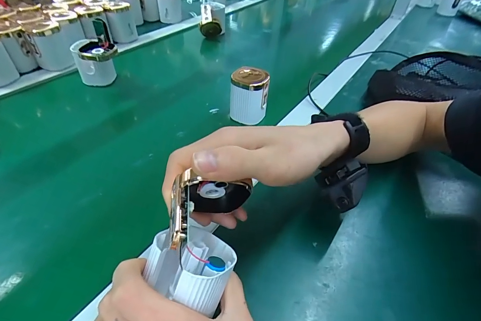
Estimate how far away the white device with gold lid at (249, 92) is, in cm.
43.8
